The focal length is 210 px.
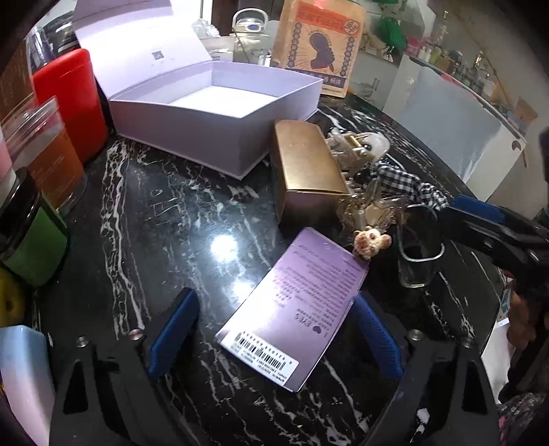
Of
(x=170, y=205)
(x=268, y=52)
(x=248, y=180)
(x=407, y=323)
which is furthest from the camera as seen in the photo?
(x=268, y=52)

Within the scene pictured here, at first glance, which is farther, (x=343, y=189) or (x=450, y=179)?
(x=450, y=179)

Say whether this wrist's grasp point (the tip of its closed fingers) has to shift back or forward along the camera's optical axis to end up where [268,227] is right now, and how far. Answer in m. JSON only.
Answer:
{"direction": "forward", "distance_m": 0.023}

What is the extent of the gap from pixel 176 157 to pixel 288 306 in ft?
0.597

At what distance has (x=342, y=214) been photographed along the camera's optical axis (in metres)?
0.135

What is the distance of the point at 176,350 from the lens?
0.078m

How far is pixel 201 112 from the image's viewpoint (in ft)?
0.463

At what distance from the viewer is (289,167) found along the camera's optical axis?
0.137 meters

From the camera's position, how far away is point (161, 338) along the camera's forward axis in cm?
6.8

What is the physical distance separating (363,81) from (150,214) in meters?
2.496

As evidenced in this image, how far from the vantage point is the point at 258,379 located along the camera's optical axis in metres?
0.095

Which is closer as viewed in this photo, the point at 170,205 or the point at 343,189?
the point at 343,189

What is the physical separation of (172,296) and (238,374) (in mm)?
61

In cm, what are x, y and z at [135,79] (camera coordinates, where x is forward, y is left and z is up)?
(19.2, 20.0, 22.0)

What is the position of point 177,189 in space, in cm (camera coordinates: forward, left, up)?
(16.6, 8.3, 3.7)

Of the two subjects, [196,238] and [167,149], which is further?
[167,149]

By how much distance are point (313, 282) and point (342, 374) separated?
0.199 ft

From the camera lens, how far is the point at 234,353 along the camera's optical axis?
0.089m

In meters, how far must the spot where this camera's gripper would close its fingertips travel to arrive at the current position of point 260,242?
0.033

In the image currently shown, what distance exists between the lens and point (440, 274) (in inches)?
5.73

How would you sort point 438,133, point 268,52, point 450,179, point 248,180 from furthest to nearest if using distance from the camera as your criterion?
point 438,133 > point 268,52 > point 450,179 > point 248,180

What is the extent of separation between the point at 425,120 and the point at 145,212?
988mm

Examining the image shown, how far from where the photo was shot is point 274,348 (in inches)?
3.63

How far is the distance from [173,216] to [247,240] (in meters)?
0.062

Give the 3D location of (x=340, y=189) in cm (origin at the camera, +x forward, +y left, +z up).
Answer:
(13.2, -4.4, 2.8)

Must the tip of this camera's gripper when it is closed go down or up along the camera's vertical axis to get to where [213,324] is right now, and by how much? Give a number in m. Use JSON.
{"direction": "down", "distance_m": 0.018}

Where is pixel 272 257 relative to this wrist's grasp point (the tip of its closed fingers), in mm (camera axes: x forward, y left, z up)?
(10, 0, 18)
